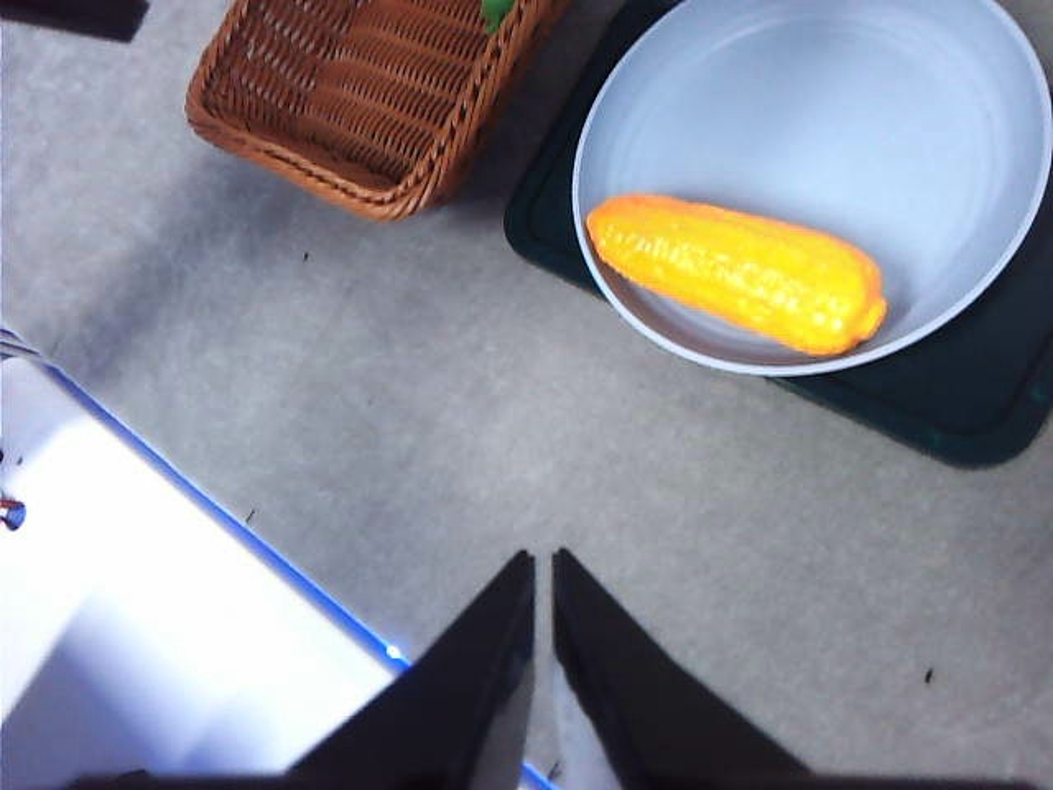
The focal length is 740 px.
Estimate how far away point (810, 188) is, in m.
0.35
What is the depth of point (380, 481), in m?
0.40
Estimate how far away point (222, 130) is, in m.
0.41
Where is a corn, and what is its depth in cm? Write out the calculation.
Location: (739, 270)
Opposite edges: (596, 208), (882, 319)
Apparent span = √((882 - 596)² + (319 - 208)²) = 307 px
True span ≈ 13.5 cm
Distance from the camera = focal length · true span / apparent span = 740 · 13.5 / 307 = 32.5 cm
